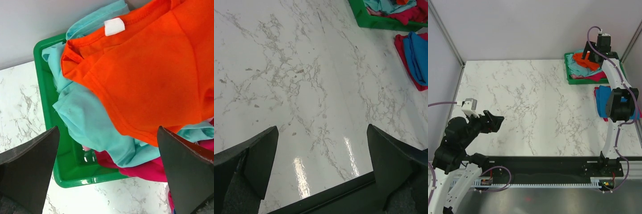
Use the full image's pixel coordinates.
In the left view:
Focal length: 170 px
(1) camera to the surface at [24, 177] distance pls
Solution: 0.091 m
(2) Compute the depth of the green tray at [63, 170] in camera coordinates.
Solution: 0.283 m
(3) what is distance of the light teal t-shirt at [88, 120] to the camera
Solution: 0.264 m
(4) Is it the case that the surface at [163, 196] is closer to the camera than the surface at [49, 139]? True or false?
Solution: false
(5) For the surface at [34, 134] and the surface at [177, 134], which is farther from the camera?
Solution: the surface at [34, 134]
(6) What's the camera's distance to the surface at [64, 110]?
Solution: 0.282 m
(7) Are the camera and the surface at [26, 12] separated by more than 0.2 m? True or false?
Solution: true
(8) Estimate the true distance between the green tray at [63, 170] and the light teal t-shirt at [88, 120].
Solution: 0.094 m
